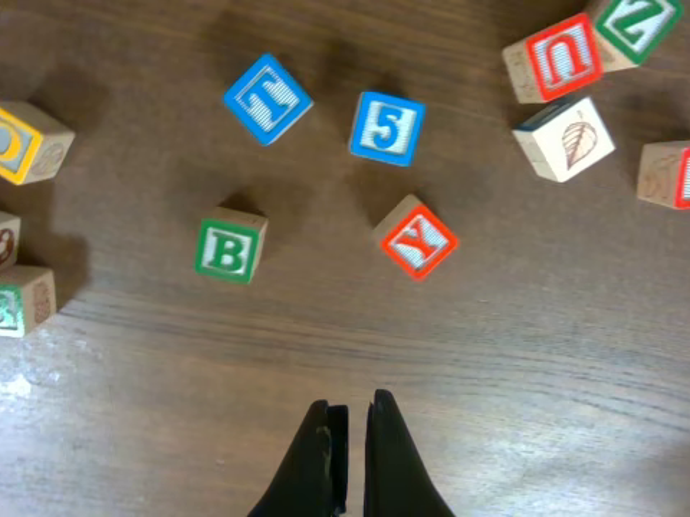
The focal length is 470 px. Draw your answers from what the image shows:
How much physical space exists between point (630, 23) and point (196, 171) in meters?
0.223

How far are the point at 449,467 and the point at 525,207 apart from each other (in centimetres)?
18.2

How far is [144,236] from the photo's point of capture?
26.6cm

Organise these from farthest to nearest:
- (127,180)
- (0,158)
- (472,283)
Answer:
(472,283) → (127,180) → (0,158)

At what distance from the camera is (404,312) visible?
28.2 centimetres

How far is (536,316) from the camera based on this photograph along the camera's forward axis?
285 mm

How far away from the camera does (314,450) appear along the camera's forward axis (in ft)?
0.246

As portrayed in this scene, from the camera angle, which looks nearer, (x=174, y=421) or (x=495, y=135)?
(x=495, y=135)

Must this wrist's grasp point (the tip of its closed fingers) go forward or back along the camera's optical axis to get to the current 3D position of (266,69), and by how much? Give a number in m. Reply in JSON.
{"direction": "forward", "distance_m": 0.118}

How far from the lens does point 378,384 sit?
0.297 meters

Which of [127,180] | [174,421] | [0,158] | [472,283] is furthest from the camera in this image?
[174,421]

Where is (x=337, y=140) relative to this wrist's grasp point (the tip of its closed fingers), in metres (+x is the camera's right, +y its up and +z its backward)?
(-0.002, 0.098, -0.157)

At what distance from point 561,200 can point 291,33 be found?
172 mm

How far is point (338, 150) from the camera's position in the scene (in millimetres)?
254

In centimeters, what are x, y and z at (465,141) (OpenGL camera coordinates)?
(6.5, 6.3, -25.3)

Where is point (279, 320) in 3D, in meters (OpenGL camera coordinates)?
(-0.040, -0.038, -0.283)

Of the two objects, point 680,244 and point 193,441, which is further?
point 193,441

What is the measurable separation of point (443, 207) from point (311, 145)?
81 millimetres

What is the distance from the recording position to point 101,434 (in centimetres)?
30.5

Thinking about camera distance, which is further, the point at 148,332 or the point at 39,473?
the point at 39,473

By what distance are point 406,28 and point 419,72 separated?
2.3 centimetres

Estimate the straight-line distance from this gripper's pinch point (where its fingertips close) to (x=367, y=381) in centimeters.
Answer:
20.6

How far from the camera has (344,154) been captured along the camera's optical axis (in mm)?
254

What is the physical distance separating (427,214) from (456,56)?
84 millimetres

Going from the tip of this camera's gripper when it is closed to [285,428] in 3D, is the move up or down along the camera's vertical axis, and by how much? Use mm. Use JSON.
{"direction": "down", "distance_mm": 78}

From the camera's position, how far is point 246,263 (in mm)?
241

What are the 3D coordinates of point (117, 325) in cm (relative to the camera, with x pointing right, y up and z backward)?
(-13.9, -4.1, -28.2)
